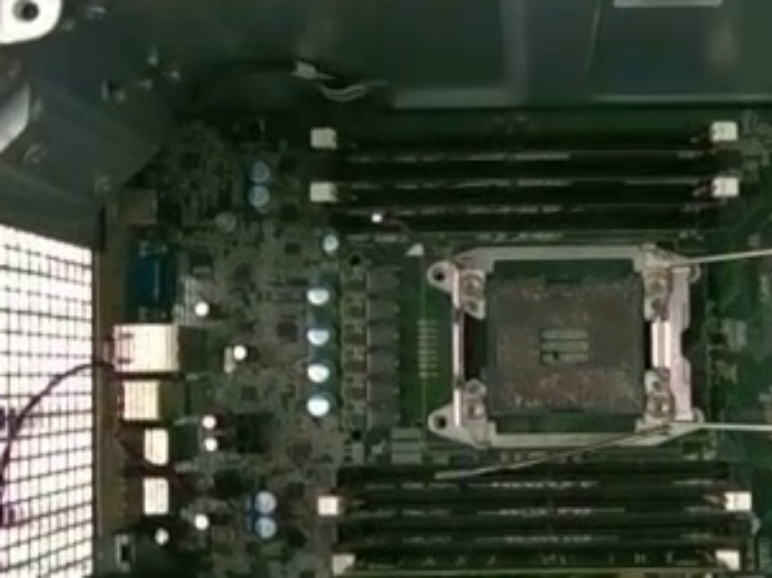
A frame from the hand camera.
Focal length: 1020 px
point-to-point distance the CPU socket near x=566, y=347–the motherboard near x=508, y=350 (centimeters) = 2.2
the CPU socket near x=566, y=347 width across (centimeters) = 8.5
